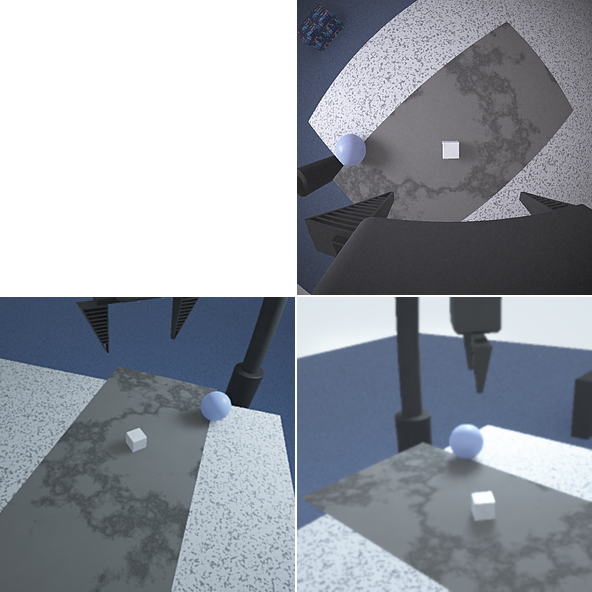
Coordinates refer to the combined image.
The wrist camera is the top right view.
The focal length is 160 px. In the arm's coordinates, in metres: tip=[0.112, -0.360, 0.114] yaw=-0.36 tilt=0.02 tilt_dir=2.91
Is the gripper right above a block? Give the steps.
Block: pixel (451, 149)
Where the gripper would land: (447, 155)
Gap right in the picture ~ 0.006 m
Gap up in the picture ~ 0.011 m
Picture right, in the arm's axes = (cos(yaw), sin(yaw)) = (cos(-0.36), sin(-0.36)) = (0.936, -0.352)
Picture up, in the arm's axes = (-sin(yaw), cos(yaw)) = (0.352, 0.936)
Move = gap right * picture right + gap up * picture up = 0.006 * (0.936, -0.352) + 0.011 * (0.352, 0.936) = (0.009, 0.008) m
Goal = tip + move = (0.112, -0.360) + (0.009, 0.008) = (0.121, -0.352) m
Length of the move = sqrt(0.009**2 + 0.008**2) = 0.012 m
Lined up (within 0.02 m)? 0.012 < 0.02, so yes
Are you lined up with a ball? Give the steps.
Ball: pixel (350, 149)
Where the gripper would land: (447, 155)
Gap right in the picture ~ -0.189 m
Gap up in the picture ~ 0.008 m
Picture right, in the arm's axes = (cos(yaw), sin(yaw)) = (cos(-0.36), sin(-0.36)) = (0.936, -0.352)
Picture up, in the arm's axes = (-sin(yaw), cos(yaw)) = (0.352, 0.936)
Move = gap right * picture right + gap up * picture up = -0.189 * (0.936, -0.352) + 0.008 * (0.352, 0.936) = (-0.174, 0.074) m
Goal = tip + move = (0.112, -0.360) + (-0.174, 0.074) = (-0.062, -0.286) m
Length of the move = sqrt((-0.174)**2 + 0.074**2) = 0.189 m
Lined up (within 0.02 m)? 0.189 >= 0.02, so no
